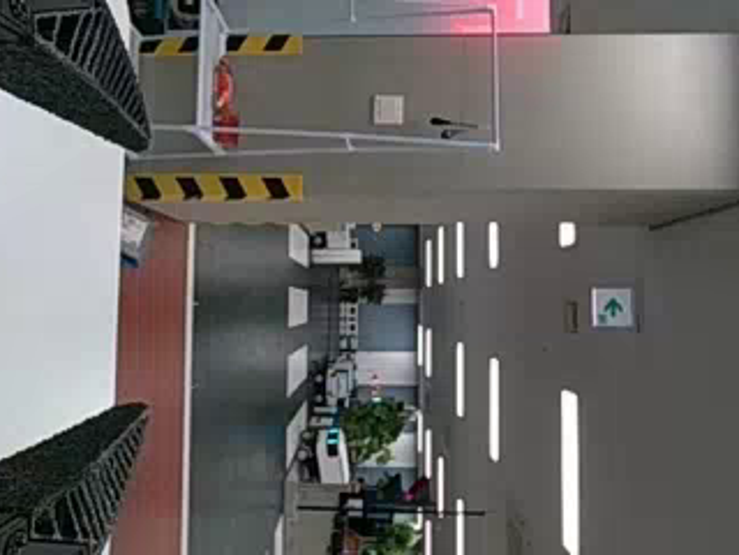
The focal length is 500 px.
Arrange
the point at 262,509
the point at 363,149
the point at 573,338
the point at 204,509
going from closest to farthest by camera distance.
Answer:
the point at 363,149 → the point at 204,509 → the point at 573,338 → the point at 262,509

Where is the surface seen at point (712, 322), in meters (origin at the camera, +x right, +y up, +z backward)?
(1.604, -0.210, -2.393)

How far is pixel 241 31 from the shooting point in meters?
2.144

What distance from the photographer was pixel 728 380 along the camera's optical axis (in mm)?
2293

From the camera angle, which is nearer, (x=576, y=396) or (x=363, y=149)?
(x=363, y=149)

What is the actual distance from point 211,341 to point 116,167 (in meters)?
3.080

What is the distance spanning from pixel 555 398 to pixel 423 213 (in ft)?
8.586

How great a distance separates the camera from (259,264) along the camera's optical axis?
16.372 ft

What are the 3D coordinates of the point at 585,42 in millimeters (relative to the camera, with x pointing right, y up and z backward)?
(907, 990, -2128)

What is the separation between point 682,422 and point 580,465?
140.1 cm

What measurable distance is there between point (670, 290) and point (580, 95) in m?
1.256

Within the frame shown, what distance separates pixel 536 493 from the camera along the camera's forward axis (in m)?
4.809

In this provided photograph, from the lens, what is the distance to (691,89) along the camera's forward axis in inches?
82.90

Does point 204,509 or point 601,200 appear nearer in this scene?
point 601,200

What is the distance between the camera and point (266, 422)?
5352mm

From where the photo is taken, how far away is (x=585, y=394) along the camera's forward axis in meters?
3.791

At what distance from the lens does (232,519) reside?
4.002 metres

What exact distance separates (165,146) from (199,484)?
88.04 inches

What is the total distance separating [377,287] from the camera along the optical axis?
406.48 inches

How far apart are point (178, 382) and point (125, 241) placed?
3.875 ft

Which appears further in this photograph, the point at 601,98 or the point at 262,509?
the point at 262,509

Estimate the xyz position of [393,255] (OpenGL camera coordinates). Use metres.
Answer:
(0.484, 0.456, -10.374)

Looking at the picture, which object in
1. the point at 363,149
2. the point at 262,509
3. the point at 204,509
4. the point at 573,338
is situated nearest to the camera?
the point at 363,149
